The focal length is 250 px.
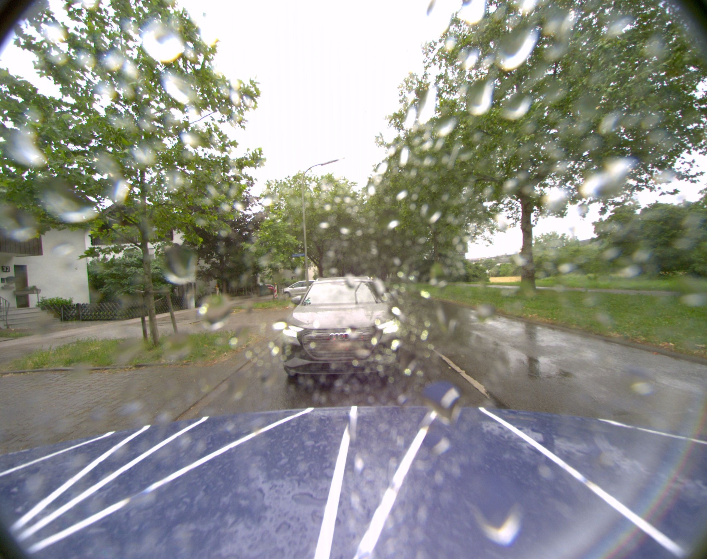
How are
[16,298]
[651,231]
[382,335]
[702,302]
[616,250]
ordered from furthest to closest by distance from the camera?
[616,250] > [651,231] > [16,298] > [702,302] > [382,335]

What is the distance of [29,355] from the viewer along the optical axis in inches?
257

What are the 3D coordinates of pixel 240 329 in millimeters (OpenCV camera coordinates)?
(-4145, 1716, 8996)

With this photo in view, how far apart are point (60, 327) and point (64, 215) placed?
999 centimetres

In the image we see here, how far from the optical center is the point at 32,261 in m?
12.6

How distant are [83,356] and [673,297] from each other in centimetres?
1989

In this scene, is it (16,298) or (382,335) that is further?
(16,298)

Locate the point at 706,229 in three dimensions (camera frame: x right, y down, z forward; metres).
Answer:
(26.19, -3.94, 18.48)

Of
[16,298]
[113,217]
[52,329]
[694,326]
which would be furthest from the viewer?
[16,298]

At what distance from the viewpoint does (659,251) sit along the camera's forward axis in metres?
19.9

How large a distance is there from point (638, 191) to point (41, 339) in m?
21.3

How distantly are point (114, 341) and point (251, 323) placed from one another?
164 inches

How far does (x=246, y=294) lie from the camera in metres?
26.4

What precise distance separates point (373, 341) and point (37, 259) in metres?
19.2

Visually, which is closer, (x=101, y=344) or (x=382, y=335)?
(x=382, y=335)

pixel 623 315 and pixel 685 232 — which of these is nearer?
pixel 623 315

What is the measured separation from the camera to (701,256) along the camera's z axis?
1917 cm

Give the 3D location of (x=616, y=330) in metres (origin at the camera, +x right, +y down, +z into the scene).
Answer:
(6.20, 1.13, 5.88)

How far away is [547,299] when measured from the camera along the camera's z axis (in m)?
11.2

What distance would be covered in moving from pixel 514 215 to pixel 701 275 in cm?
1491

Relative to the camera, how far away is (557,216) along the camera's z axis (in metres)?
17.4

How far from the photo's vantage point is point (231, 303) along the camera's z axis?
66.7 ft

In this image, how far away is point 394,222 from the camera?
26.9m
